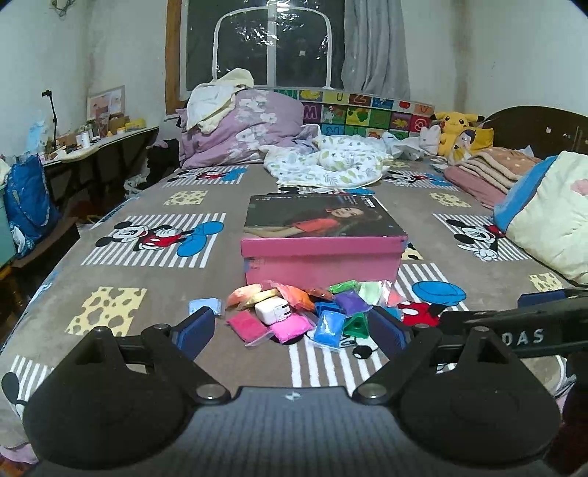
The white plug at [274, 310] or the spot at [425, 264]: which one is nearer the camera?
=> white plug at [274, 310]
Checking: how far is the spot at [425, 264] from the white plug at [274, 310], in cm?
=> 36.1
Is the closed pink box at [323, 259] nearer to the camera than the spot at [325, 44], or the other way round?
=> closed pink box at [323, 259]
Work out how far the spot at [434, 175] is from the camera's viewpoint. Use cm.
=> 126.2
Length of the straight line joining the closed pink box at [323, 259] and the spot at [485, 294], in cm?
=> 35.6
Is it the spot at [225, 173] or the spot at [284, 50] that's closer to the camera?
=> spot at [225, 173]
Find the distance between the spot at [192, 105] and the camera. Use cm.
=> 128.2
